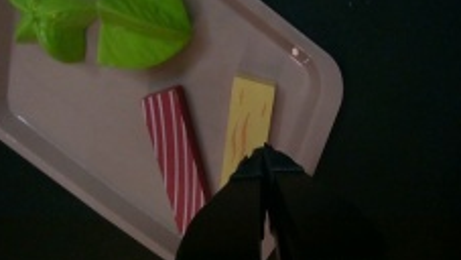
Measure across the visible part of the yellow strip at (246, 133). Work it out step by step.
Actual size ≈ 2.6 cm
Edge pixels: (226, 131), (268, 137)
Size in pixels = sqrt((268 - 226)^2 + (137 - 131)^2) = 42 px
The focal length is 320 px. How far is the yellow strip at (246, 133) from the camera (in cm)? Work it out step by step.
Distance = focal length * actual size / size in pixels = 320 * 2.6 / 42 = 19.8 cm
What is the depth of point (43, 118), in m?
0.223
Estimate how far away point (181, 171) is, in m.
0.205
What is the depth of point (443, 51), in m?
0.177
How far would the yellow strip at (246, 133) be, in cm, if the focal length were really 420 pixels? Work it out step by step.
Distance = focal length * actual size / size in pixels = 420 * 2.6 / 42 = 26.0 cm
